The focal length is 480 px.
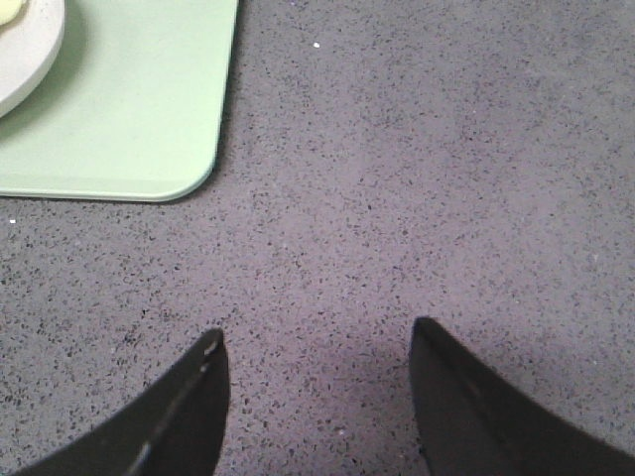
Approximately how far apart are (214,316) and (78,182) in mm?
123

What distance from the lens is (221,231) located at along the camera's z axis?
28.9cm

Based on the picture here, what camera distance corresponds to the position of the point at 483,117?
1.087 ft

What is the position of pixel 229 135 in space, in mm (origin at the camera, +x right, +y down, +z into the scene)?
(-60, -61, 323)

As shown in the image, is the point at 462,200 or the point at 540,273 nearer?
the point at 540,273

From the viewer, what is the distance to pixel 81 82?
13.42 inches

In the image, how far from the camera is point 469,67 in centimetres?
35.3

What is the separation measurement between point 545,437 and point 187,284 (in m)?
0.231

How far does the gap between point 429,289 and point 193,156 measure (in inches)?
6.56

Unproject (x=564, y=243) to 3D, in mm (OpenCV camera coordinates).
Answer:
(142, 9, 287)

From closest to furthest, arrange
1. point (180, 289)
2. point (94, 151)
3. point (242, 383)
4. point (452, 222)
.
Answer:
point (242, 383), point (180, 289), point (452, 222), point (94, 151)

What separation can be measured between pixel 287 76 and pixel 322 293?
16.5 cm

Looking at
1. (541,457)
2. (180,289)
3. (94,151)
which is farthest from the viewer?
(94,151)

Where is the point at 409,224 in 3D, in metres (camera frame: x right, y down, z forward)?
(0.053, -0.002, 0.292)

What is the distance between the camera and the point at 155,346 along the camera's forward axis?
0.257 meters

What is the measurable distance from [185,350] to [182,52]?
0.218m

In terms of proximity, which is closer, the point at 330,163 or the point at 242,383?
the point at 242,383

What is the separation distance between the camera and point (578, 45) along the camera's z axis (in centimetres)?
36.4

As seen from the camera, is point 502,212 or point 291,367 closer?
point 291,367

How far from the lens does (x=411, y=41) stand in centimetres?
36.5

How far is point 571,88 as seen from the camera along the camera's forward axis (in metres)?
0.343

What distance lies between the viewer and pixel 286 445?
0.235m

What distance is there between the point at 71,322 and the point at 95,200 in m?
0.076
